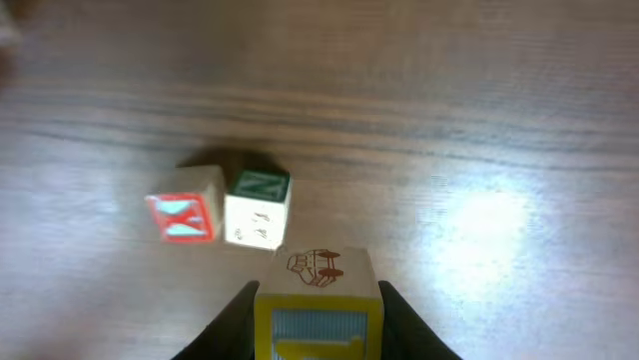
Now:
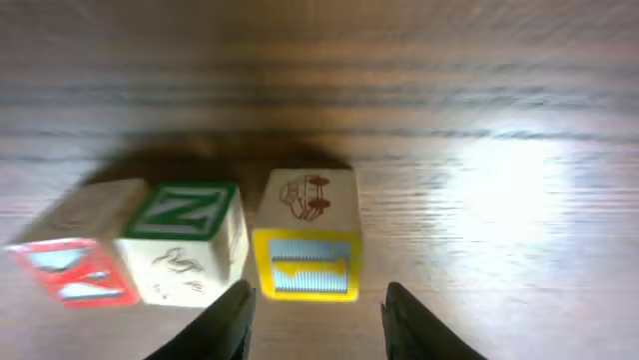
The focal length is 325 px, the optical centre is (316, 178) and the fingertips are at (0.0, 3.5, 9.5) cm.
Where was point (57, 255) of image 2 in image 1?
[173, 205]
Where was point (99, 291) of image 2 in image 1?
[192, 231]
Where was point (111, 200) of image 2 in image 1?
[205, 176]
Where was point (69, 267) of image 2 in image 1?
[177, 213]
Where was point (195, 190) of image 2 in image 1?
[266, 175]
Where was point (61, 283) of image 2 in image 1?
[170, 223]
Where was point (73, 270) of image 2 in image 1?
[180, 216]
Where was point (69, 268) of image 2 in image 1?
[177, 214]
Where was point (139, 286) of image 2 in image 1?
[226, 228]
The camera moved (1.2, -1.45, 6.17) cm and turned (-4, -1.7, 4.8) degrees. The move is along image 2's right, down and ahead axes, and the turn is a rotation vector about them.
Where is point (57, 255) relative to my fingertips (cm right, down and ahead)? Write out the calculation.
Same point in image 1: (173, 205)
Lens distortion: small
With the camera's turn undone = (173, 205) rotated by (4, 1.7, -4.8) degrees = (187, 193)
Disparity in x = 187 - 57 = 130 px
Pixels from centre = 187 - 316 = -129 px
Depth = (focal length * move right - pixels from centre * move ahead) / disparity = (325 * 1.2 - (-129) * 6.17) / 130 = (390 - (-795.93)) / 130 = 1185.93 / 130 = 9.1 cm
Right of the camera = (x - centre x) * depth / focal length = (57 - 316) * 9.1 / 325 = -7.3 cm
Down from the camera = (y - centre y) * depth / focal length = (255 - 178) * 9.1 / 325 = 2.2 cm
From the fingertips = (right, down, depth) - fingertips = (-7.3, 2.2, 9.1) - (0.0, 3.5, 9.5) = (-7.3, -1.3, -0.4) cm
Would closing now pinch that exact spot? no
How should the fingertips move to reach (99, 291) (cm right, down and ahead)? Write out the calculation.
Same point in image 1: (192, 231)
Lens distortion: small
With the camera's turn undone = (192, 231) rotated by (4, 1.7, -4.8) degrees = (208, 217)
Disparity in x = 208 - 99 = 109 px
Pixels from centre = 208 - 316 = -108 px
Depth = (focal length * move right - pixels from centre * move ahead) / disparity = (325 * 1.2 - (-108) * 6.17) / 109 = (390 - (-666.36)) / 109 = 1056.36 / 109 = 9.7 cm
Right of the camera = (x - centre x) * depth / focal length = (99 - 316) * 9.7 / 325 = -6.5 cm
Down from the camera = (y - centre y) * depth / focal length = (291 - 178) * 9.7 / 325 = 3.4 cm
From the fingertips = (right, down, depth) - fingertips = (-6.5, 3.4, 9.7) - (0.0, 3.5, 9.5) = (-6.5, -0.1, 0.2) cm
Would closing now pinch that exact spot? no
